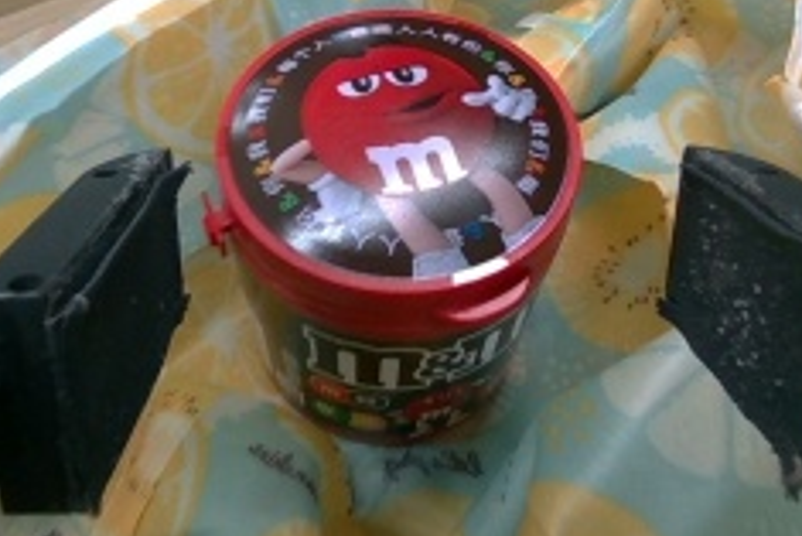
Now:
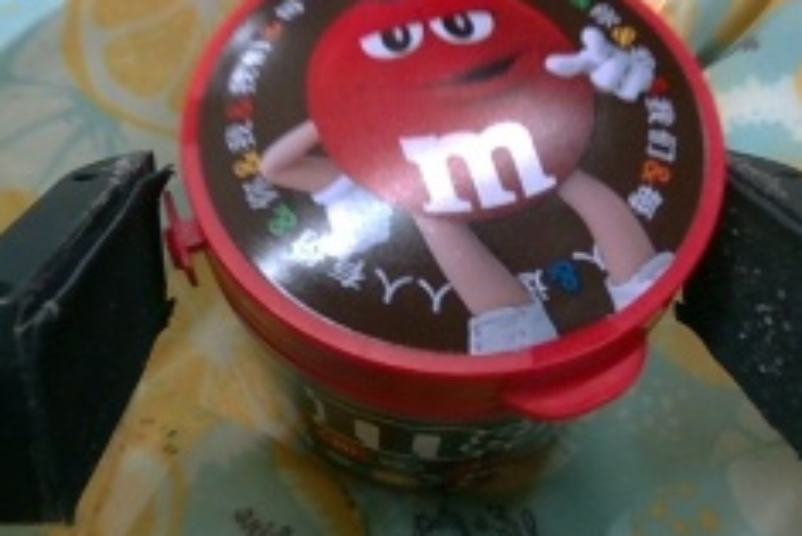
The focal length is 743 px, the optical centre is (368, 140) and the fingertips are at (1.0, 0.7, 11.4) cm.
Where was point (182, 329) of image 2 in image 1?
[195, 326]
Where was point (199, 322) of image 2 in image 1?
[209, 320]
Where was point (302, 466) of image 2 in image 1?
[297, 422]
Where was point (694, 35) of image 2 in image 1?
[594, 84]
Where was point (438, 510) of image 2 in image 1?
[403, 456]
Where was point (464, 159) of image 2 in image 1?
[408, 160]
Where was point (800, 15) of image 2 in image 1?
[667, 69]
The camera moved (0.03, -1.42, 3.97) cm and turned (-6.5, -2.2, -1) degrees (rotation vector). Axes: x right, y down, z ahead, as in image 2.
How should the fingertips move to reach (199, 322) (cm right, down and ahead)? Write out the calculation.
In image 1: (209, 320)
Lens distortion: small
Without the rotation = (209, 320) rotated by (6.5, 2.2, 1) degrees = (239, 229)
Disparity in y = 229 − 322 = -93 px
Pixels from centre = 229 − 140 = 89 px
Depth = (focal length × move down − pixels from centre × move ahead) / disparity = (743 × (-1.42) − 89 × 3.97) / (-93) = (-1055.06 − 353.33) / (-93) = -1408.39 / (-93) = 15.1 cm
Right of the camera = (x − centre x) × depth / focal length = (199 − 368) × 15.1 / 743 = -3.4 cm
Down from the camera = (y − centre y) × depth / focal length = (322 − 140) × 15.1 / 743 = 3.7 cm
Offset = (right, down, depth) − fingertips = (-3.4, 3.7, 15.1) − (1.0, 0.7, 11.4) = (-4.4, 3.0, 3.7) cm
Between the fingers? no
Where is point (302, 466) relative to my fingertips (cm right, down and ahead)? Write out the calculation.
In image 1: (297, 422)
Lens distortion: small
Without the rotation = (297, 422) rotated by (6.5, 2.2, 1) degrees = (324, 328)
Disparity in y = 328 − 466 = -138 px
Pixels from centre = 328 − 140 = 188 px
Depth = (focal length × move down − pixels from centre × move ahead) / disparity = (743 × (-1.42) − 188 × 3.97) / (-138) = (-1055.06 − 746.36) / (-138) = -1801.42 / (-138) = 13.1 cm
Right of the camera = (x − centre x) × depth / focal length = (302 − 368) × 13.1 / 743 = -1.2 cm
Down from the camera = (y − centre y) × depth / focal length = (466 − 140) × 13.1 / 743 = 5.7 cm
Offset = (right, down, depth) − fingertips = (-1.2, 5.7, 13.1) − (1.0, 0.7, 11.4) = (-2.2, 5.0, 1.7) cm
Between the fingers? no
